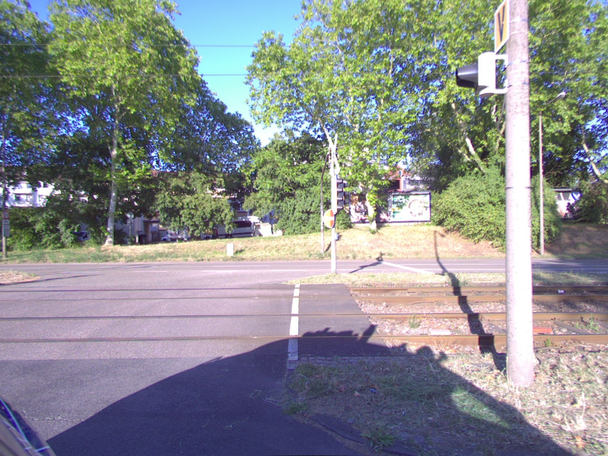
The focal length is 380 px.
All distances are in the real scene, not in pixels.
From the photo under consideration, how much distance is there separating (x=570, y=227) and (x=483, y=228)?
9.80 meters

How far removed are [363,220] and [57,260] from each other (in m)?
24.3

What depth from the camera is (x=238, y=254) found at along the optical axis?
26.4 metres

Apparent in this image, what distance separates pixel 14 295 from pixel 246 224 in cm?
3501

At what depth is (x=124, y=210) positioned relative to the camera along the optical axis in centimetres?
3370

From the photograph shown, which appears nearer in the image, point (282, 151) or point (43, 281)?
point (43, 281)

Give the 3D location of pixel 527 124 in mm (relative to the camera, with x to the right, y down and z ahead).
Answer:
(1998, -902, 3349)

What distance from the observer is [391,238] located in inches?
1163

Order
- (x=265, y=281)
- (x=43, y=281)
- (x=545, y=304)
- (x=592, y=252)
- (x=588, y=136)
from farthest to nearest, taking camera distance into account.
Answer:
(x=588, y=136) → (x=592, y=252) → (x=43, y=281) → (x=265, y=281) → (x=545, y=304)

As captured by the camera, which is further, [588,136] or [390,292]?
[588,136]

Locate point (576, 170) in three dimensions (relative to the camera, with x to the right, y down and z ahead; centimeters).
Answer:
(2767, -567, 3782)

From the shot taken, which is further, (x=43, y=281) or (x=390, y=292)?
(x=43, y=281)

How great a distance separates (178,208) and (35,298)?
77.6 ft

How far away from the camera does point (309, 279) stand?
38.9ft

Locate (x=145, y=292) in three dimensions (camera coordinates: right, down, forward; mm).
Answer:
(-4099, 1616, 9903)

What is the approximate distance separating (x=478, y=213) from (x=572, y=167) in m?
17.7

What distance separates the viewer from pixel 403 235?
30412 mm

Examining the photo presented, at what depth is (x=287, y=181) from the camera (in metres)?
34.6

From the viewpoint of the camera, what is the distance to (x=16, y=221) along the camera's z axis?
3743 cm

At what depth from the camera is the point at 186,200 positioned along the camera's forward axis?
33.7 metres

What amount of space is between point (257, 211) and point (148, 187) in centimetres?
1352

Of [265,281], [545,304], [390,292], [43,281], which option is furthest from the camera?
[43,281]

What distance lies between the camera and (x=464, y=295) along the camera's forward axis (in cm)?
990
